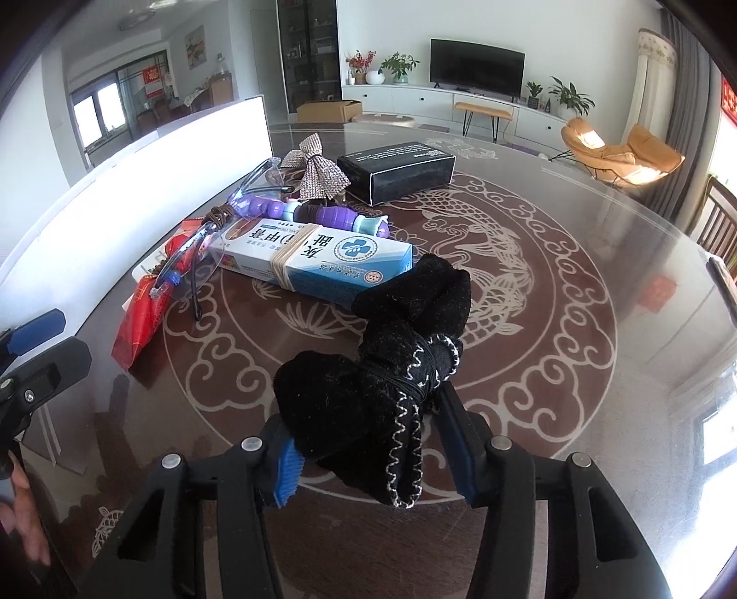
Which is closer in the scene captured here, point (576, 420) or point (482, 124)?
point (576, 420)

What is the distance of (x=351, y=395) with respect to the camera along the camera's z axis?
0.285 feet

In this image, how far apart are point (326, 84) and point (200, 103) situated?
2137mm

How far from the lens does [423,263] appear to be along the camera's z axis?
0.118m

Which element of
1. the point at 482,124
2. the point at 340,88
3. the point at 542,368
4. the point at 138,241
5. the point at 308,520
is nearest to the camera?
the point at 308,520

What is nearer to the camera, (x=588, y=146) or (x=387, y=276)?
(x=387, y=276)

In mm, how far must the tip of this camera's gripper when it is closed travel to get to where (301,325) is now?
57

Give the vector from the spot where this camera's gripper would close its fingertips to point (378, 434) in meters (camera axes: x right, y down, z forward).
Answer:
(0.000, 0.000, -0.046)

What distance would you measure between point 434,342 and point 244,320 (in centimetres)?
11.4

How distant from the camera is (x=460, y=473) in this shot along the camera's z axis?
0.073 m

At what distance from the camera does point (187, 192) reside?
24.1cm

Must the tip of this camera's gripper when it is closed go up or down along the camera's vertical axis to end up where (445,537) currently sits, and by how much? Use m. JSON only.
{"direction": "down", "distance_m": 0.050}

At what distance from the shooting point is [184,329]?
15.3cm

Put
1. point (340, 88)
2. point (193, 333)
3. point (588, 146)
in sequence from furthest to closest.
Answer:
point (340, 88) → point (588, 146) → point (193, 333)

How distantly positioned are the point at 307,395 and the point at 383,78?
3.237m

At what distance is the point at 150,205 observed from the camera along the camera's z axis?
204 millimetres

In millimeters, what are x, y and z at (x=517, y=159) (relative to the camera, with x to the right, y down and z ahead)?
(213, -234, 335)

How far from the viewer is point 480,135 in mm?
2117

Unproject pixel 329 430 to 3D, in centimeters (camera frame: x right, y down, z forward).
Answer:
(-1.4, 3.6, 8.3)

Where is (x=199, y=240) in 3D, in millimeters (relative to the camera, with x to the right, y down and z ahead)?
(-109, -47, 148)

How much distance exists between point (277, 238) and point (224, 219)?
3.7 centimetres

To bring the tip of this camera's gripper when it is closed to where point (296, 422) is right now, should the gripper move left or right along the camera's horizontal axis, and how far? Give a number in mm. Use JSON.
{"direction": "left", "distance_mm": 26}

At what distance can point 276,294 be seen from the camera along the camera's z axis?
0.554 ft

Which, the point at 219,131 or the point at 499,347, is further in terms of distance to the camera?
the point at 219,131

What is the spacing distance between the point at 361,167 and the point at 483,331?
16.1 centimetres

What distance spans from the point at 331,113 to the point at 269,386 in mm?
3040

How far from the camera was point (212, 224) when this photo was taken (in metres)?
0.145
